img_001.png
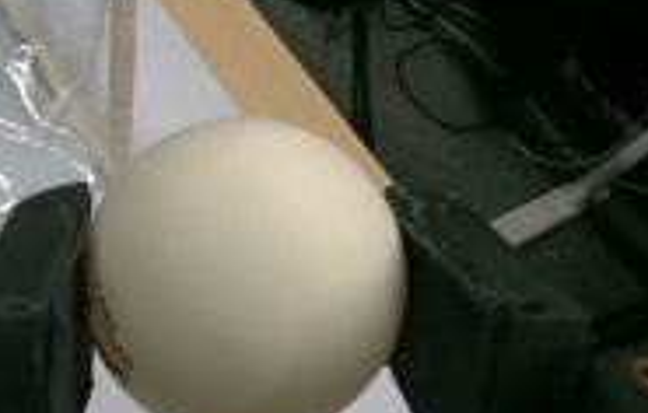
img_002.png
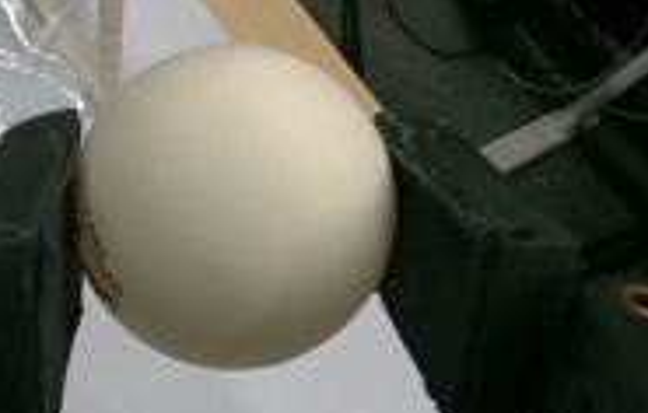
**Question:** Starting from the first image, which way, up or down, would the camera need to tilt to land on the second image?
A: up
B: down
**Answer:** B

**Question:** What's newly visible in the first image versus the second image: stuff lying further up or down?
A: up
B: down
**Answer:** A

